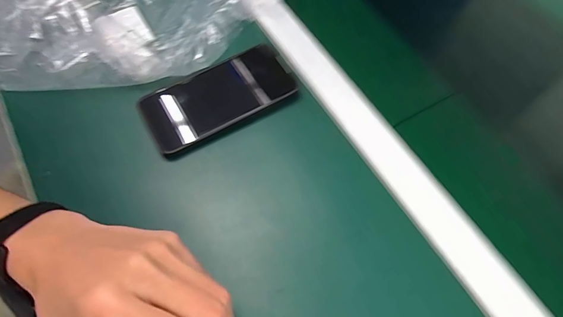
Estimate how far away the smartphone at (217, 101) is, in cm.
39.2
